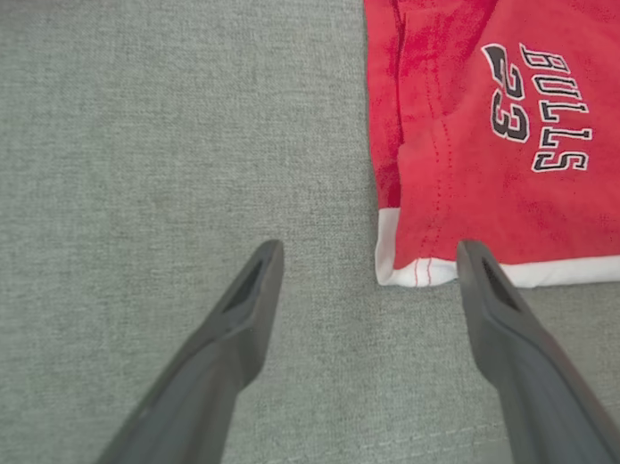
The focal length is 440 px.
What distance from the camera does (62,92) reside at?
0.15m

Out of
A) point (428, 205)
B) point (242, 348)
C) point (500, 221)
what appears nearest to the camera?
point (242, 348)

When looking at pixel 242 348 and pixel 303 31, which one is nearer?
pixel 242 348

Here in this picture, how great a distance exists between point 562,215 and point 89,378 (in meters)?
0.17

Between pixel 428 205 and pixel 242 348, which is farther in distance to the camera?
pixel 428 205

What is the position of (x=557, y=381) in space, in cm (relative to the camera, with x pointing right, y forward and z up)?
(3.8, 6.4, -2.3)

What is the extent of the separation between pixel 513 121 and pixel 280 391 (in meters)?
0.13

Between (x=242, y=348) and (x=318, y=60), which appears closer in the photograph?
(x=242, y=348)

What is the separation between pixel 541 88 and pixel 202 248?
0.485ft

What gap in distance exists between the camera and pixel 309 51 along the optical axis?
0.16 m

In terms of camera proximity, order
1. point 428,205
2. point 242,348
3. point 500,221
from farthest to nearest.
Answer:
point 500,221 > point 428,205 > point 242,348

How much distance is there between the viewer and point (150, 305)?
5.57 inches

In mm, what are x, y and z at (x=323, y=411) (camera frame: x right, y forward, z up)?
(5, 146, -59)

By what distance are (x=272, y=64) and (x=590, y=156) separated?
133mm

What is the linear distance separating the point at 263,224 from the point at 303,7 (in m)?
0.09

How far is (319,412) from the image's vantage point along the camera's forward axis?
0.477 feet

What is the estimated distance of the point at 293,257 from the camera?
14.7cm

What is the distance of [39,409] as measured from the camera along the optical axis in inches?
5.32

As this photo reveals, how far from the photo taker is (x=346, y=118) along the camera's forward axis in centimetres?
15.8

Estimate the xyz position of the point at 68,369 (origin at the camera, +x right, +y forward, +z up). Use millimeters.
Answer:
(-70, 137, -40)

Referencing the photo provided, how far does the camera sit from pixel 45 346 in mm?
137

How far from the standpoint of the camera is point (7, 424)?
0.13 m

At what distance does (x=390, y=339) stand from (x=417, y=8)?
131 mm
